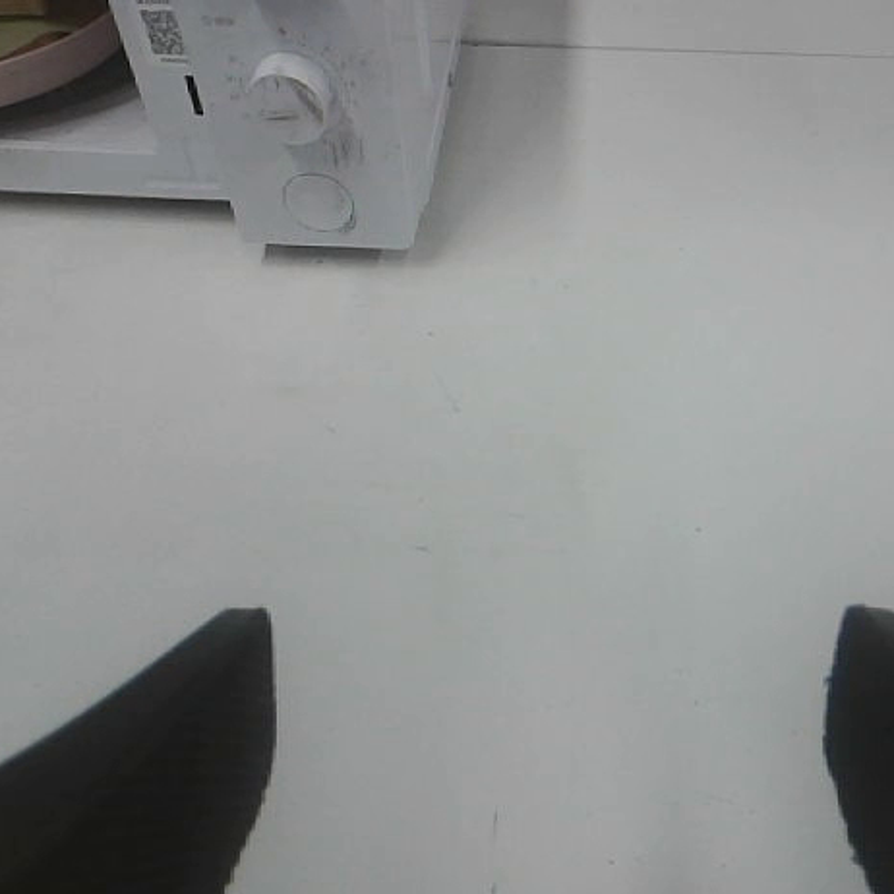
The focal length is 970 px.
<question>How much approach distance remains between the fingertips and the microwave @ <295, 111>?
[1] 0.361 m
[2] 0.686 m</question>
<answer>1</answer>
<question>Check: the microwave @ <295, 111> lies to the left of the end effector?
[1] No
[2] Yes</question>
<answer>2</answer>
